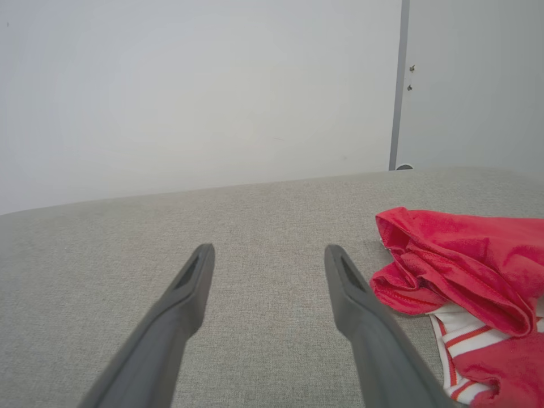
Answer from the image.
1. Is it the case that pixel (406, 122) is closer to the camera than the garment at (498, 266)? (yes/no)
No
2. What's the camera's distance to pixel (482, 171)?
43.7 cm
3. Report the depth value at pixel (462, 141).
67.9 cm
